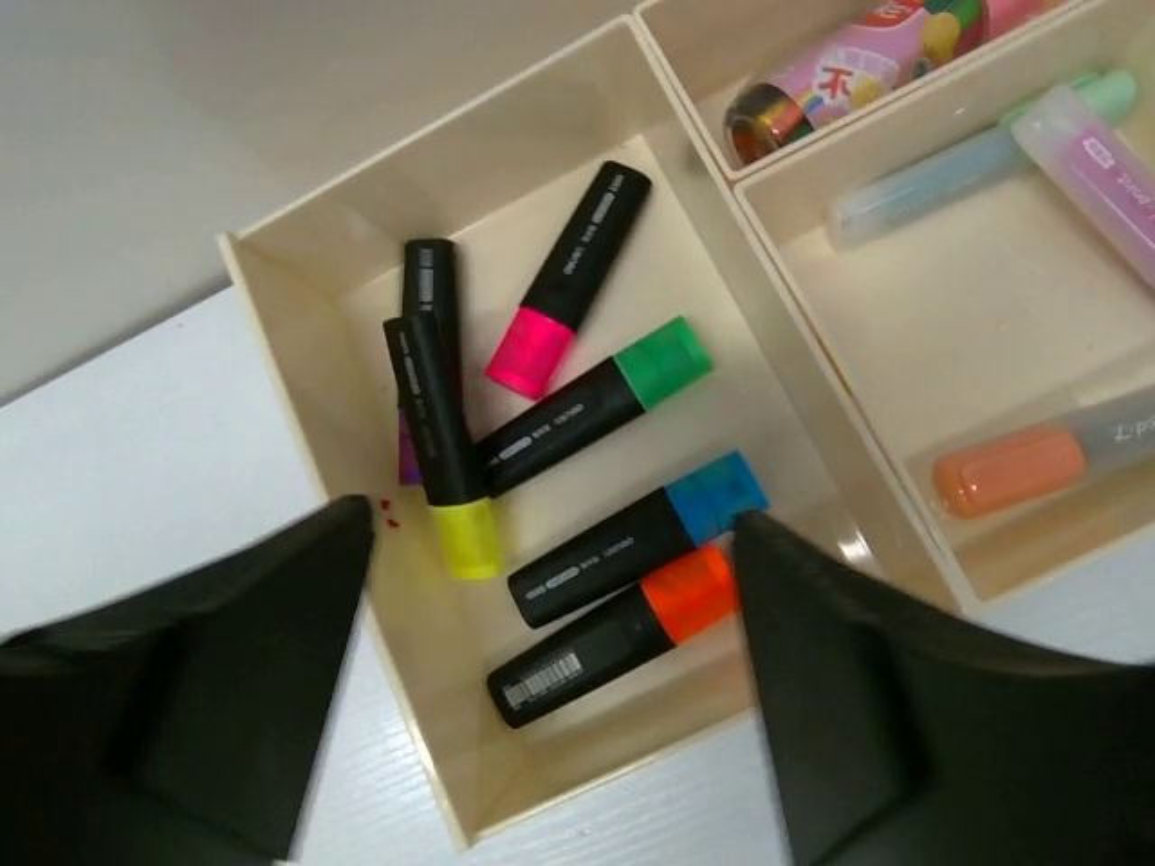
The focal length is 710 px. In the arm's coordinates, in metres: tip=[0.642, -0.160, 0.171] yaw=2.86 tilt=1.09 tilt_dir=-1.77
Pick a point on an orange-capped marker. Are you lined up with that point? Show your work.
Orange-capped marker: pixel (656, 614)
Where the gripper would land if lowered straight down: (614, 548)
Gap right in the image ≈ 0.014 m
Gap up in the image ≈ -0.024 m
Image right, in the arm's axes = (cos(yaw), sin(yaw)) = (cos(2.86), sin(2.86)) = (-0.961, 0.278)
Image up, in the arm's axes = (-sin(yaw), cos(yaw)) = (-0.278, -0.961)
Move = gap right * image right + gap up * image up = 0.014 * (-0.961, 0.278) + (-0.024) * (-0.278, -0.961) = (-0.007, 0.027) m
New position = tip + move = (0.642, -0.160) + (-0.007, 0.027) = (0.635, -0.133) m
Distance to move = sqrt((-0.007)^2 + 0.027^2) = 0.028 m
Lined up (within 0.02 m)? 0.028 >= 0.02, so no
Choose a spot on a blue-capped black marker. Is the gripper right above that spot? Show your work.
Blue-capped black marker: pixel (688, 513)
Where the gripper would land if lowered straight down: (614, 548)
Gap right in the image ≈ 0.027 m
Gap up in the image ≈ 0.013 m
Image right, in the arm's axes = (cos(yaw), sin(yaw)) = (cos(2.86), sin(2.86)) = (-0.961, 0.278)
Image up, in the arm's axes = (-sin(yaw), cos(yaw)) = (-0.278, -0.961)
Move = gap right * image right + gap up * image up = 0.027 * (-0.961, 0.278) + 0.013 * (-0.278, -0.961) = (-0.030, -0.005) m
New position = tip + move = (0.642, -0.160) + (-0.030, -0.005) = (0.612, -0.165) m
Distance to move = sqrt((-0.030)^2 + (-0.005)^2) = 0.030 m
Lined up (within 0.02 m)? 0.030 >= 0.02, so no
